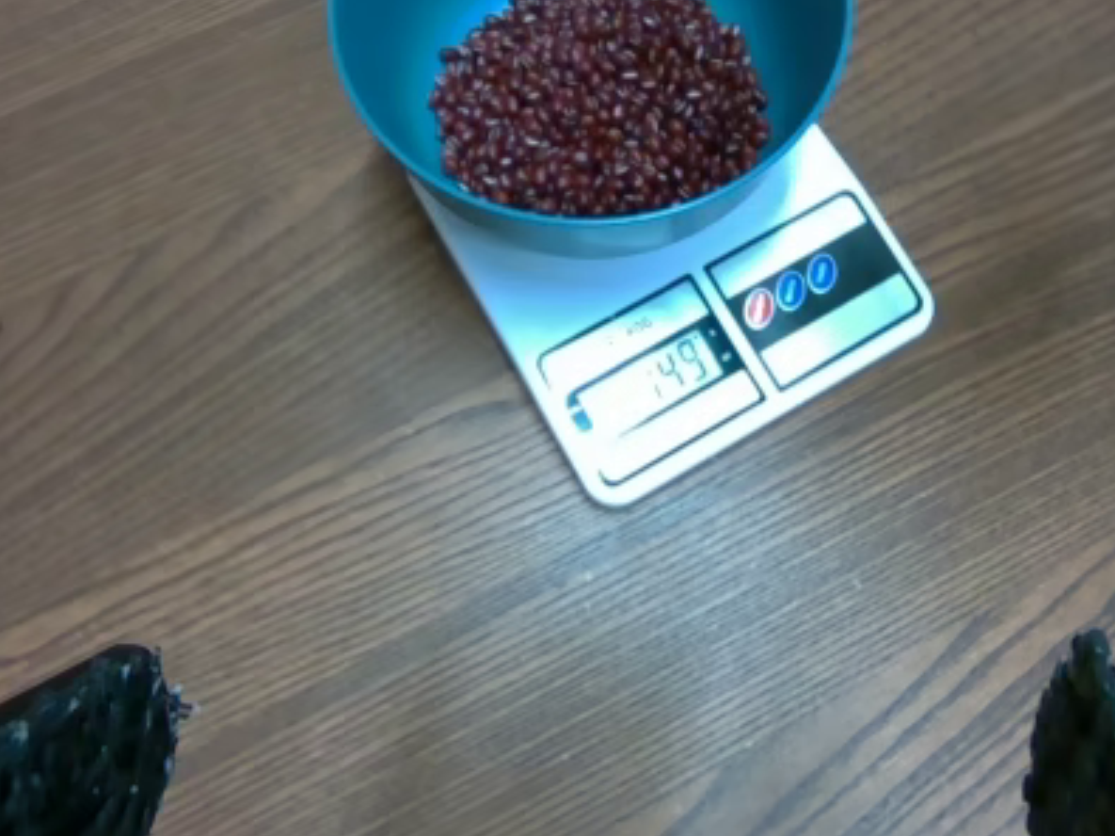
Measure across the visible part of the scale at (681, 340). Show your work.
Physical size ≈ 15.2 cm
Edge pixels: (509, 352), (843, 162)
Size in the image = √((843 - 509)² + (352 - 162)²) = 384 px
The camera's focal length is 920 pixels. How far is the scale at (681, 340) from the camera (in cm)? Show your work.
Distance = focal length · physical size / size in the image = 920 · 15.2 / 384 = 36.4 cm
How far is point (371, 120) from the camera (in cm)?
28.1
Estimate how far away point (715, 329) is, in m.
0.346
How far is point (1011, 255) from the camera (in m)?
0.377
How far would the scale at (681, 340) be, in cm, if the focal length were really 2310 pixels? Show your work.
Distance = focal length · physical size / size in the image = 2310 · 15.2 / 384 = 91.4 cm
